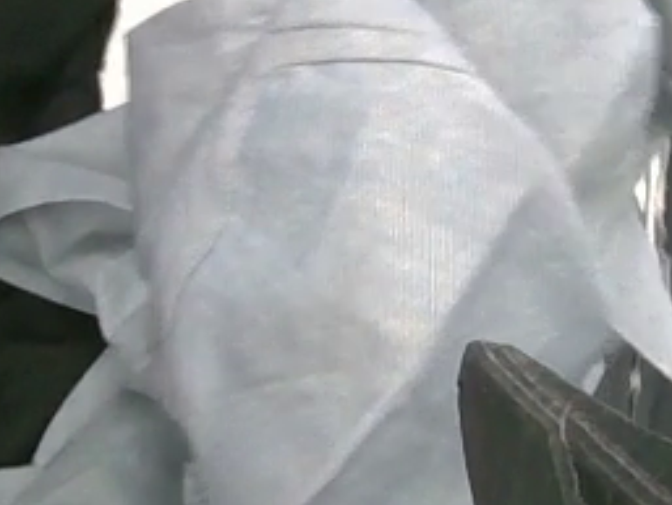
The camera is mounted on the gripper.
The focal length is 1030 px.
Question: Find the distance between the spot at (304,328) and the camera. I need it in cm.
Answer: About 21.1 cm from the camera.

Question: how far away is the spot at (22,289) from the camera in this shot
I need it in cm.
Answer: The depth is 46.7 cm.

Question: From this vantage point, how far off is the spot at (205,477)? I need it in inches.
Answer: Approximately 9.0 in.

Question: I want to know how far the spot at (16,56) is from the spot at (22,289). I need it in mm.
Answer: About 117 mm.

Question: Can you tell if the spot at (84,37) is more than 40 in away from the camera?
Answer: no

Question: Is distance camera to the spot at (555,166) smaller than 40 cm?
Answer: yes

